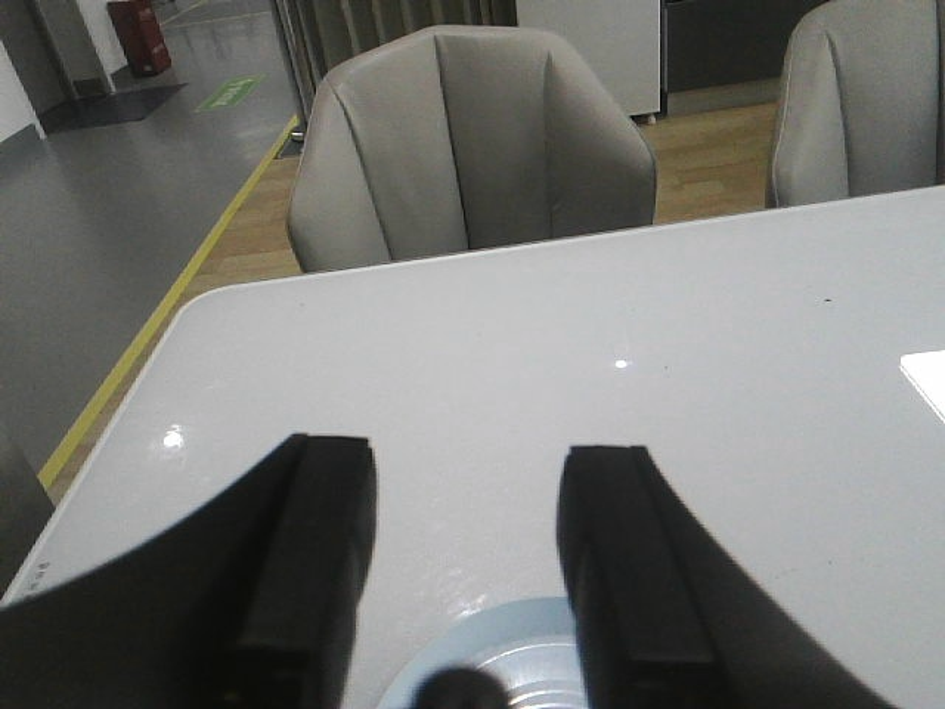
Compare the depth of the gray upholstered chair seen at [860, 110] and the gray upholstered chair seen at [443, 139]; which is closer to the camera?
The gray upholstered chair seen at [860, 110].
